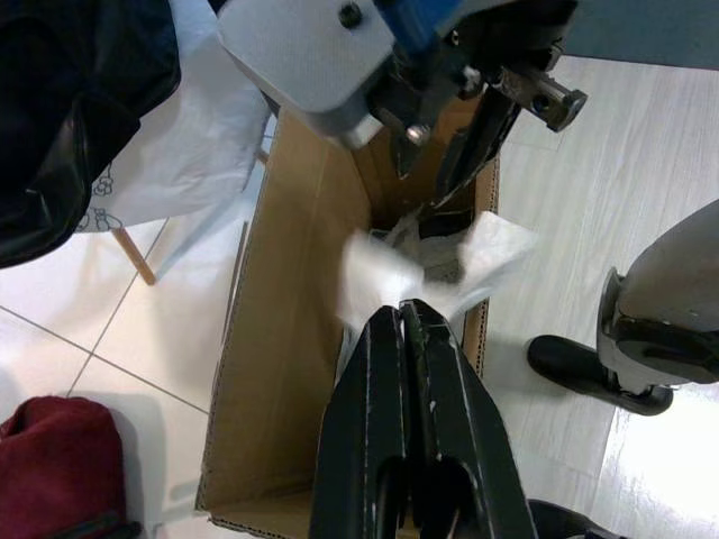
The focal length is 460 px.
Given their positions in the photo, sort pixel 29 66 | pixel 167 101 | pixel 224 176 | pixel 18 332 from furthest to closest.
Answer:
pixel 18 332, pixel 224 176, pixel 167 101, pixel 29 66

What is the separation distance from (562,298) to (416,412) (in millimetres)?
668

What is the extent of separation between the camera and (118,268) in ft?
2.988

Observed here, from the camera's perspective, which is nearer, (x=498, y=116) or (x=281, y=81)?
(x=281, y=81)

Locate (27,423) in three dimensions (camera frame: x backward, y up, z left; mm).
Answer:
(-746, -255, 544)

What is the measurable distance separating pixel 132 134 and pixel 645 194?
28.58 inches

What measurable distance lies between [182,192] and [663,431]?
718 millimetres

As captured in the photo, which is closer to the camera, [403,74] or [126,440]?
[403,74]

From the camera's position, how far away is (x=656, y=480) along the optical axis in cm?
57.0

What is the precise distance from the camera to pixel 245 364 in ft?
1.183

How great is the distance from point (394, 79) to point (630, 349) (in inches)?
10.69

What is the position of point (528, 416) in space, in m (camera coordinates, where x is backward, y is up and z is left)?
(-0.626, -0.203, -0.225)

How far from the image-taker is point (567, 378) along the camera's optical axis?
61.0cm

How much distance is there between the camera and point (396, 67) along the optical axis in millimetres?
126

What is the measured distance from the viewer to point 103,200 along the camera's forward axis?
0.568 metres

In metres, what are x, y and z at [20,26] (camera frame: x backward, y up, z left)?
(-0.395, 0.205, 0.292)

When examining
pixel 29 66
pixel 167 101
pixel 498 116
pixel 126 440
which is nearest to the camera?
pixel 498 116

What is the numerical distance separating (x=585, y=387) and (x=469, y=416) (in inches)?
24.18

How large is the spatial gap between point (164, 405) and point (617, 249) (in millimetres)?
779

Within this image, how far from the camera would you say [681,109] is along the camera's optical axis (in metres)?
0.770

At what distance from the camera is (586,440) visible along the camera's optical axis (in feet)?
1.973

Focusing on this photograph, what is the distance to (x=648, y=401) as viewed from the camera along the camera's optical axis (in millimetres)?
573

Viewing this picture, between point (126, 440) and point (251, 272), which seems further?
point (126, 440)
